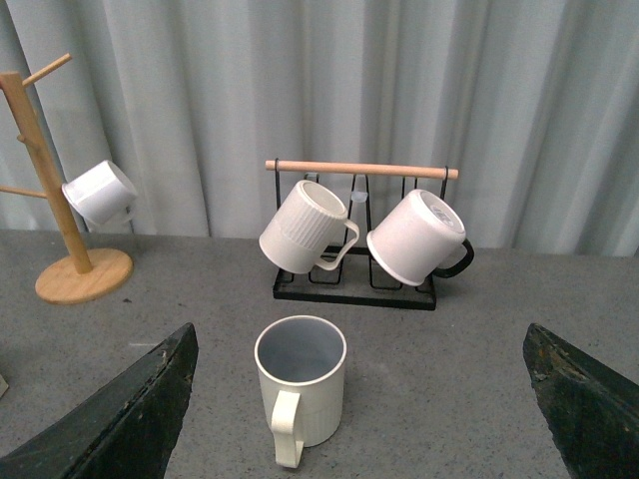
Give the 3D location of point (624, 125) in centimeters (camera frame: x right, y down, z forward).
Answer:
(44.3, -17.3, 57.3)

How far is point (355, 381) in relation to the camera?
0.44m

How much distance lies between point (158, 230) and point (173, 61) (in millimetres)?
292

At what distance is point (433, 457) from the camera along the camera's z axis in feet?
1.19

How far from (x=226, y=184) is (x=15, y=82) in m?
0.30

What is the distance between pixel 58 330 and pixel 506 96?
69.5 centimetres

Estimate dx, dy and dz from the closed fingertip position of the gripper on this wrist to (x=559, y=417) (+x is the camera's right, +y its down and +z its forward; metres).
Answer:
(0.044, 0.015, -0.015)

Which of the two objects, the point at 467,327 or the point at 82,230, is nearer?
the point at 467,327

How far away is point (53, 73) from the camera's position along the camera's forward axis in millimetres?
563

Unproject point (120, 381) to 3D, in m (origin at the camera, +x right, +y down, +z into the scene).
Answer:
(-0.038, 0.026, 0.075)

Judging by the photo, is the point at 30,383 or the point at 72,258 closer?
the point at 30,383

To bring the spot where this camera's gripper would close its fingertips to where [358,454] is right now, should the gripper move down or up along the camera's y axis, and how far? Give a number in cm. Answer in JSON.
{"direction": "down", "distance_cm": 17.4}

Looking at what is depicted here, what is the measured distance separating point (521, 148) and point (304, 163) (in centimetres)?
33.3

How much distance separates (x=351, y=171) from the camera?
527 millimetres

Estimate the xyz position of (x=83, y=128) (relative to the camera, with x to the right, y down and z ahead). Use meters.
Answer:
(-0.367, -0.180, 0.610)

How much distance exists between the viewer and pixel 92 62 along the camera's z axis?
0.59 meters

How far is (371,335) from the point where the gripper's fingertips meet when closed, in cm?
41.4

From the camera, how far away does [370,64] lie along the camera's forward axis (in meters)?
0.56

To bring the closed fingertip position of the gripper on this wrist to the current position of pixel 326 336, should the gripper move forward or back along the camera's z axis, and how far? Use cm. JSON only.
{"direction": "forward", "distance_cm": 29.0}

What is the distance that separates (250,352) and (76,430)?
427 millimetres

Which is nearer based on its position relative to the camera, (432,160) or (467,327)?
(467,327)

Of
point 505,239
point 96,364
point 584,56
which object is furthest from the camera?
point 505,239

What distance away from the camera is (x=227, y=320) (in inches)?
20.62

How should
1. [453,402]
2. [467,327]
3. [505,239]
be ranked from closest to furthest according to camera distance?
[453,402], [467,327], [505,239]

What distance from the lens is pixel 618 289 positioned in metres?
0.58

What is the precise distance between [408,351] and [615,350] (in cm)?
25.1

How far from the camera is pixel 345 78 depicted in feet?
1.85
